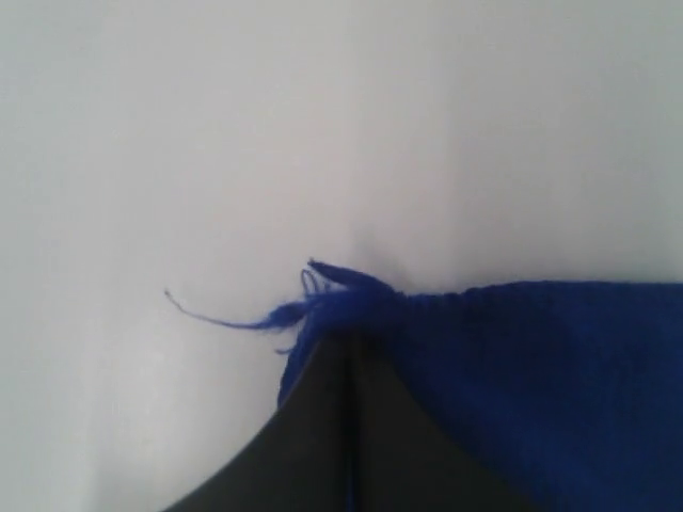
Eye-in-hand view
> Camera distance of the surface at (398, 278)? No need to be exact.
Around 0.14 meters.
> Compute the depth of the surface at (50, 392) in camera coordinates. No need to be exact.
Looks like 0.14 meters.
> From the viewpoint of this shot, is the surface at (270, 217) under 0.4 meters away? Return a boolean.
true
